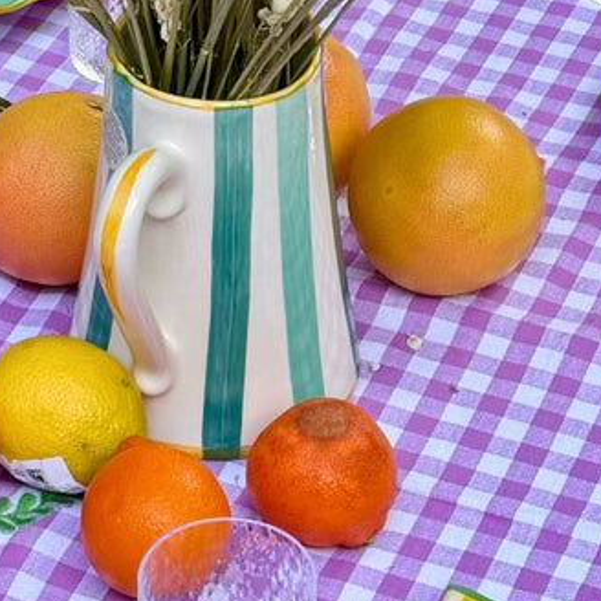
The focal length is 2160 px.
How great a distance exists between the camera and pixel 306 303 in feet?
4.18

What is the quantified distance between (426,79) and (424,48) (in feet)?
0.14

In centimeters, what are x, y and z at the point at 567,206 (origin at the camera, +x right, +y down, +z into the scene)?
(19, -7, 151)

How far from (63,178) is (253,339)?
19 cm

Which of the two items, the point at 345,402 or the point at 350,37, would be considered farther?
the point at 350,37

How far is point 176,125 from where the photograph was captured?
3.85 feet

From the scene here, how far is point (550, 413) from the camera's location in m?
1.35

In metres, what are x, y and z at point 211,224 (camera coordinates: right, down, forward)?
(-0.05, -0.04, 1.21)

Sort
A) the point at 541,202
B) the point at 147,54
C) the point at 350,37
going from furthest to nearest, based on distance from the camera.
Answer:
the point at 350,37 → the point at 541,202 → the point at 147,54

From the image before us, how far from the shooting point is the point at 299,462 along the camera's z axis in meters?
1.21

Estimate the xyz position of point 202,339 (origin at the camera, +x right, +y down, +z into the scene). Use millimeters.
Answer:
(-57, 23, 1249)

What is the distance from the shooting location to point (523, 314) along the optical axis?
4.67 feet

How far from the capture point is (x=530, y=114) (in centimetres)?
159

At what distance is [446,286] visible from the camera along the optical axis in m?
1.40

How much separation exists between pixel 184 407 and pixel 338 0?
27cm

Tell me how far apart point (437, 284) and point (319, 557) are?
23 cm

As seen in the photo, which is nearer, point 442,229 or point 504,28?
point 442,229

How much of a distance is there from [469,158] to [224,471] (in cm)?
26

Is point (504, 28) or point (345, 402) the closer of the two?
point (345, 402)

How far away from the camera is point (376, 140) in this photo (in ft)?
4.57

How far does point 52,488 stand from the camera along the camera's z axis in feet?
4.17

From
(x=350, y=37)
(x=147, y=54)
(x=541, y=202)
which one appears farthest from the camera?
(x=350, y=37)

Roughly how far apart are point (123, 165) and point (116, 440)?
0.55 feet
